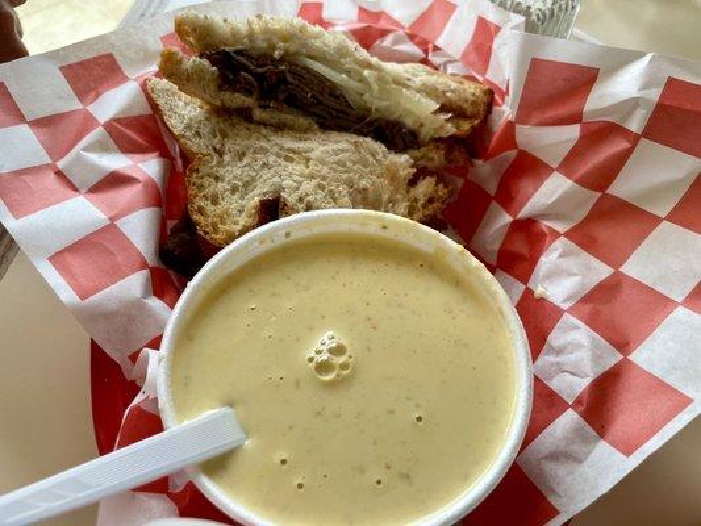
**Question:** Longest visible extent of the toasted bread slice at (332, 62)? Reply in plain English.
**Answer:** Best guess, 120 millimeters.

